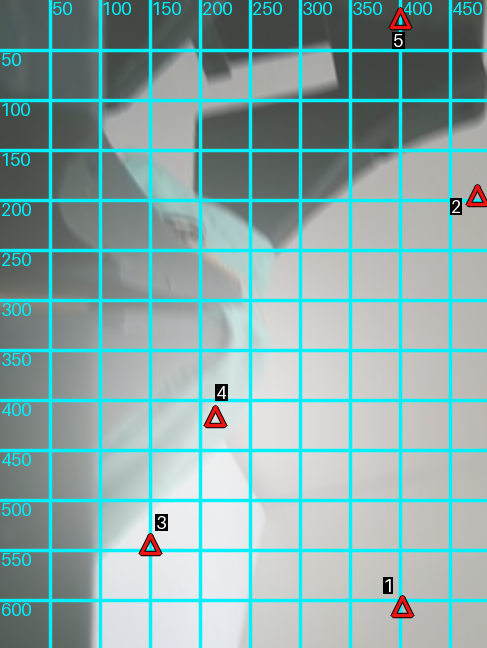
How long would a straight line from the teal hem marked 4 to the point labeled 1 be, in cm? 76.2 centimetres
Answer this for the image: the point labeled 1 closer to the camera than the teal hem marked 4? no
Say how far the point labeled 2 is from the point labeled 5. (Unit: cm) 56.7 centimetres
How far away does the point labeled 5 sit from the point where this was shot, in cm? 22.1 centimetres
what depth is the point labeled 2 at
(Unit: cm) 74.8 centimetres
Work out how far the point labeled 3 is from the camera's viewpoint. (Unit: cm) 75.7 centimetres
